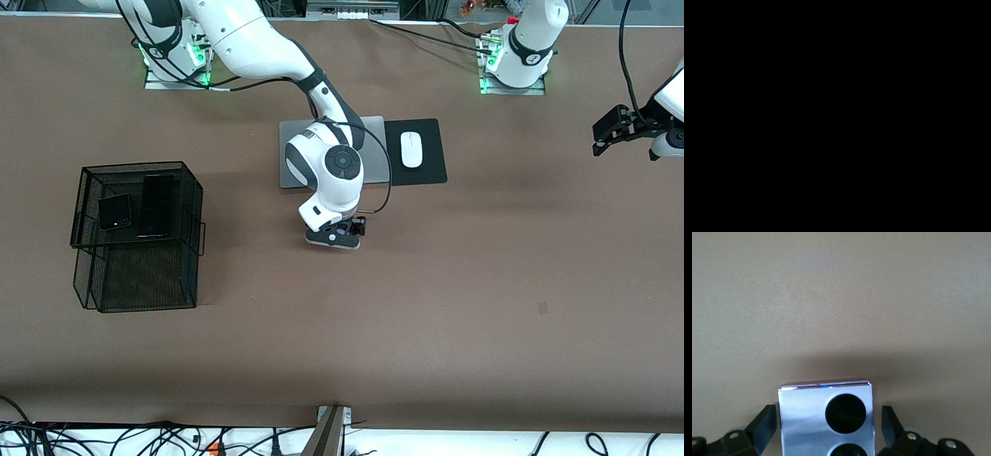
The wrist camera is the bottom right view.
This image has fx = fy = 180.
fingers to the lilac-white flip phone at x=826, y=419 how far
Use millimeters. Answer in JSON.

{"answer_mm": 21}

